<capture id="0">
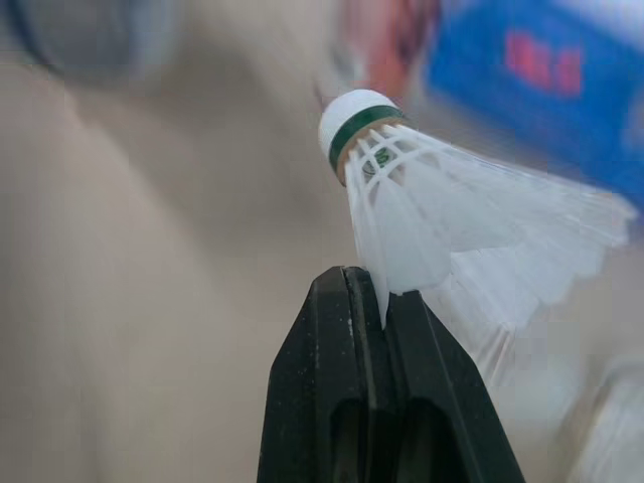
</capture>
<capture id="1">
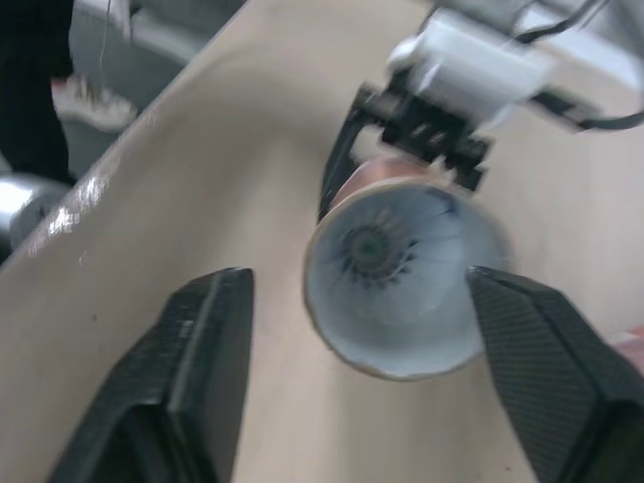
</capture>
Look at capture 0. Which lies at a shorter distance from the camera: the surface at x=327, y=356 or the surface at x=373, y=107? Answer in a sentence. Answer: The closer one is the surface at x=327, y=356.
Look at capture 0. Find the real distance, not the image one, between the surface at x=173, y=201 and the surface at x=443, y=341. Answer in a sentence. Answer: I'd say 162 mm.
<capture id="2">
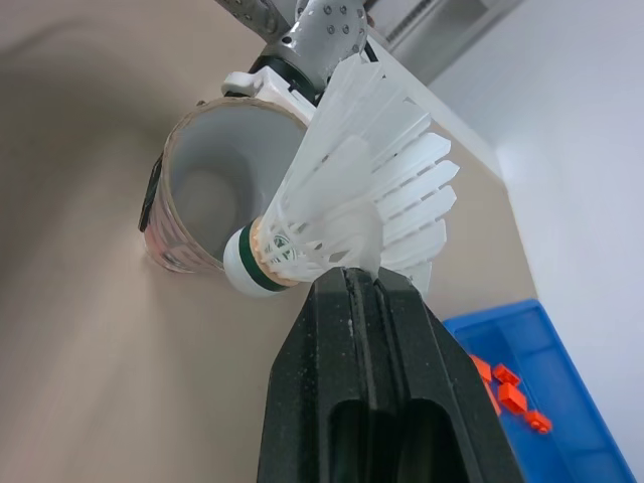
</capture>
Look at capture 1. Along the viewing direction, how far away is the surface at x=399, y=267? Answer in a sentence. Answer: That's 157 mm.
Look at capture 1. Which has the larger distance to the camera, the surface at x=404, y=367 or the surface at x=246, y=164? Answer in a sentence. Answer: The surface at x=246, y=164 is deeper.
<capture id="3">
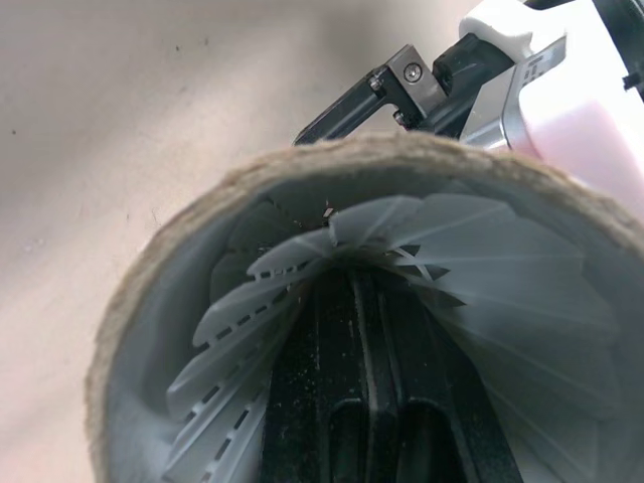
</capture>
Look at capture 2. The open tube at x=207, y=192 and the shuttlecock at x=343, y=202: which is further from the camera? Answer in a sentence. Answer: I think the open tube.
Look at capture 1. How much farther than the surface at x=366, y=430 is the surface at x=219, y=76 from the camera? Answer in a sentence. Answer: Depth difference is 96 mm.
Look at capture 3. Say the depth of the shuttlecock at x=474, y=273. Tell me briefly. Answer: Looks like 70 mm.
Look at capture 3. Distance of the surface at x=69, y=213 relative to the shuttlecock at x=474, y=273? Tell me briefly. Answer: Somewhere around 132 mm.
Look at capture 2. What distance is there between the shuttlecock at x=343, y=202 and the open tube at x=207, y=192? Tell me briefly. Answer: approx 137 mm
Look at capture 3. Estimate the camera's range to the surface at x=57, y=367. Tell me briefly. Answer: Close to 130 mm.
